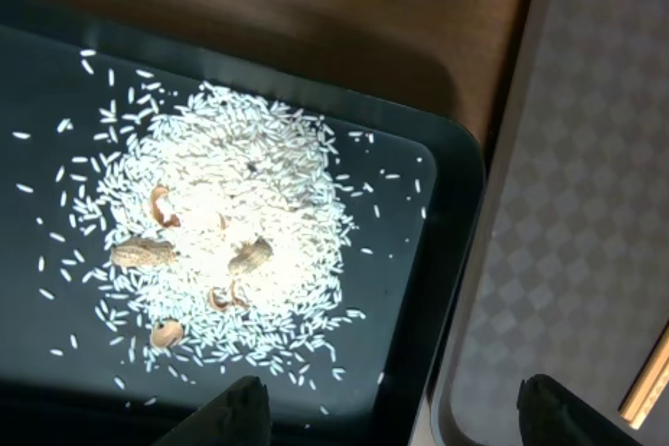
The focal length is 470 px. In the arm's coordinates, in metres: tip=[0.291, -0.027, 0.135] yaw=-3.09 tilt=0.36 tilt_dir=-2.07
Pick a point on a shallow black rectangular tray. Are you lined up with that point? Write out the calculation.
Shallow black rectangular tray: pixel (20, 430)
Going straight down, the gripper lands at: (335, 260)
Offset right in the image ≈ -0.142 m
Offset up in the image ≈ -0.073 m
Image right, in the arm's axes = (cos(yaw), sin(yaw)) = (cos(-3.09), sin(-3.09)) = (-0.999, -0.052)
Image up, in the arm's axes = (-sin(yaw), cos(yaw)) = (0.052, -0.999)
Move = offset right · image right + offset up · image up = -0.142 · (-0.999, -0.052) + (-0.073) · (0.052, -0.999) = (0.138, 0.080) m
New position = tip + move = (0.291, -0.027) + (0.138, 0.080) = (0.429, 0.053) m
Distance to move = √(0.138² + 0.080²) = 0.160 m
Lined up (within 0.02 m)? 0.160 ≥ 0.02, so no
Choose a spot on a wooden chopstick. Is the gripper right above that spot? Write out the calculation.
Wooden chopstick: pixel (645, 384)
Going straight down, the gripper lands at: (335, 260)
Offset right in the image ≈ 0.183 m
Offset up in the image ≈ -0.081 m
Image right, in the arm's axes = (cos(yaw), sin(yaw)) = (cos(-3.09), sin(-3.09)) = (-0.999, -0.052)
Image up, in the arm's axes = (-sin(yaw), cos(yaw)) = (0.052, -0.999)
Move = offset right · image right + offset up · image up = 0.183 · (-0.999, -0.052) + (-0.081) · (0.052, -0.999) = (-0.187, 0.071) m
New position = tip + move = (0.291, -0.027) + (-0.187, 0.071) = (0.104, 0.044) m
Distance to move = √((-0.187)² + 0.071²) = 0.200 m
Lined up (within 0.02 m)? 0.200 ≥ 0.02, so no
